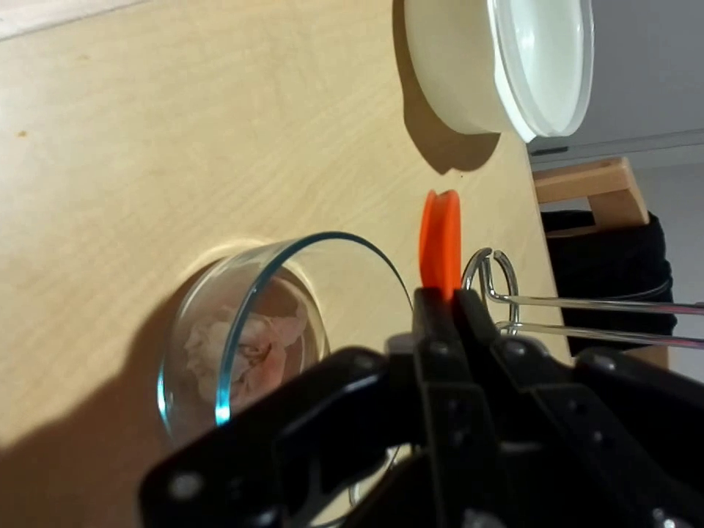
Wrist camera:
is the orange lid at (441, 238) nearer to camera compared to pixel (636, 94)
Return a boolean.
true
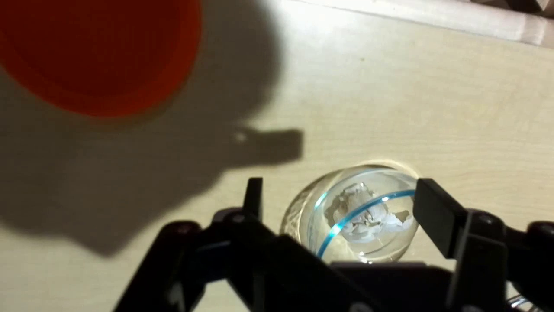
is the tabletop at (377, 95) nearer to camera compared to the lid at (99, 52)
Return a boolean.
false
